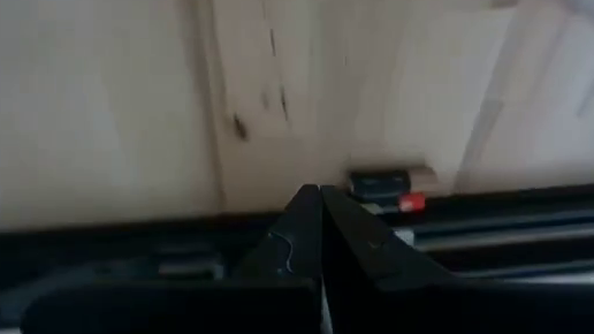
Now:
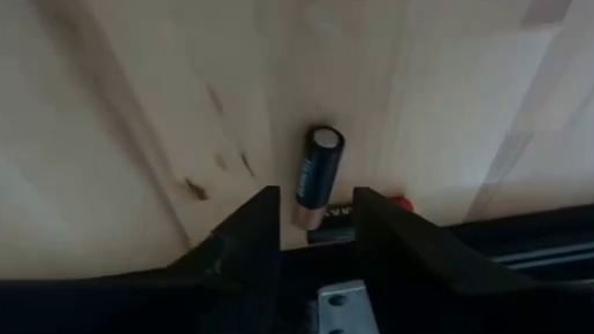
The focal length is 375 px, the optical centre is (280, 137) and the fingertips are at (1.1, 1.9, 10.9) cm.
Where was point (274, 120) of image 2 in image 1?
[312, 67]
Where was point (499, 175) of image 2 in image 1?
[476, 149]
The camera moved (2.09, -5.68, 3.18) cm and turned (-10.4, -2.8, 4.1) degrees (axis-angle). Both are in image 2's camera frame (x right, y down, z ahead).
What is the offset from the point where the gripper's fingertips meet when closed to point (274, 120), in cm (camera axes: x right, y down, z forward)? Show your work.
Match in image 1: (312, 67)
Lens distortion: small
Corrected for the turn = (312, 67) rotated by (10.4, 2.8, -4.1) degrees = (325, -10)
Parallax in y = -10 - 120 = -130 px
Pixels from centre = -10 - 137 = -147 px
Depth = (focal length · move down - pixels from centre · move ahead) / parallax = (375 · (-5.68) - (-147) · 3.18) / (-130) = (-2130 - (-467.46)) / (-130) = -1662.54 / (-130) = 12.8 cm
Right of the camera = (x - centre x) · depth / focal length = (274 - 280) · 12.8 / 375 = -0.2 cm
Down from the camera = (y - centre y) · depth / focal length = (120 - 137) · 12.8 / 375 = -0.6 cm
From the fingertips = (right, down, depth) - fingertips = (-0.2, -0.6, 12.8) - (1.1, 1.9, 10.9) = (-1.3, -2.5, 1.9) cm
Between the fingers? no
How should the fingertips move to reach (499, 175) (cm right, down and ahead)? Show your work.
Match in image 1: (476, 149)
Lens distortion: small
Corrected for the turn = (476, 149) rotated by (10.4, 2.8, -4.1) degrees = (501, 64)
Parallax in y = 64 - 175 = -111 px
Pixels from centre = 64 - 137 = -73 px
Depth = (focal length · move down - pixels from centre · move ahead) / parallax = (375 · (-5.68) - (-73) · 3.18) / (-111) = (-2130 - (-232.14)) / (-111) = -1897.86 / (-111) = 17.1 cm
Right of the camera = (x - centre x) · depth / focal length = (499 - 280) · 17.1 / 375 = 10.0 cm
Down from the camera = (y - centre y) · depth / focal length = (175 - 137) · 17.1 / 375 = 1.7 cm
From the fingertips = (right, down, depth) - fingertips = (10.0, 1.7, 17.1) - (1.1, 1.9, 10.9) = (8.9, -0.2, 6.2) cm
Between the fingers? no
